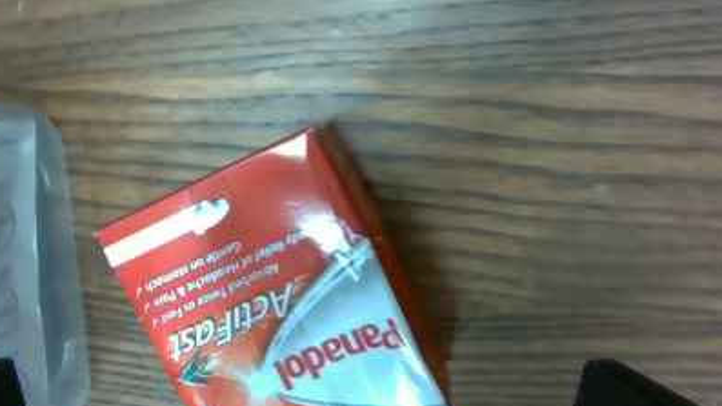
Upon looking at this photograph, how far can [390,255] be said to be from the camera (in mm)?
174

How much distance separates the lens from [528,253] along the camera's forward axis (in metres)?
0.185

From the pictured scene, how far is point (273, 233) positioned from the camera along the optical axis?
0.154m

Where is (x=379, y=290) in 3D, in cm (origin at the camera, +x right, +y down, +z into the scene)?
(0.4, 2.2, 15.4)

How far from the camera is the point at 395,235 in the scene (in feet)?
0.612

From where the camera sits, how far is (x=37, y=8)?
17.7cm

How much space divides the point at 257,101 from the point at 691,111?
0.406 ft

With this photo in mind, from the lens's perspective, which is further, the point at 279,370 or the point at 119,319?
the point at 119,319

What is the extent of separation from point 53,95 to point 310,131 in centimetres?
9.6

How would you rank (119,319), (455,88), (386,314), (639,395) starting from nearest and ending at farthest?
1. (639,395)
2. (386,314)
3. (455,88)
4. (119,319)

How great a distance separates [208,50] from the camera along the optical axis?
0.177 meters

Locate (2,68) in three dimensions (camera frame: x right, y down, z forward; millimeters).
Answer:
(-120, -45, 182)

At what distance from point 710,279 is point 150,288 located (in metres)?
0.160

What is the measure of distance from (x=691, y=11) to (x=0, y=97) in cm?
21.2

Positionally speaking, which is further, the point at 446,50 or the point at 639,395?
the point at 446,50

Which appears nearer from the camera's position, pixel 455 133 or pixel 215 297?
pixel 215 297

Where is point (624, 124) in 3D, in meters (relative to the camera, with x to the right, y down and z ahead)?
(0.074, -0.022, 0.176)

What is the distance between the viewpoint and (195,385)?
16.0 cm

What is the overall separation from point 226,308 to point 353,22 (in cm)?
9.0

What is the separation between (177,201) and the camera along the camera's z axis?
0.506 ft

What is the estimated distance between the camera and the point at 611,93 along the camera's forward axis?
0.174m

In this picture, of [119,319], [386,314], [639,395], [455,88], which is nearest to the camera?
[639,395]

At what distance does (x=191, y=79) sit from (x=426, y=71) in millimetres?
72
